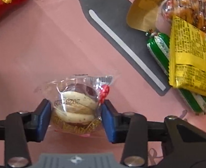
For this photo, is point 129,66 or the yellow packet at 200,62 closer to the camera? the yellow packet at 200,62
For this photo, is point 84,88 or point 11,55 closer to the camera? point 84,88
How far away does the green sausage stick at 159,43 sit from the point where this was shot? 0.160 m
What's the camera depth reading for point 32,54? 0.167 m
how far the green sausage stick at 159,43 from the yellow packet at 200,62 0.039 m
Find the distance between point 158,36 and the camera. 0.162 m
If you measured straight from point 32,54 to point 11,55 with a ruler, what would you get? 0.020 m
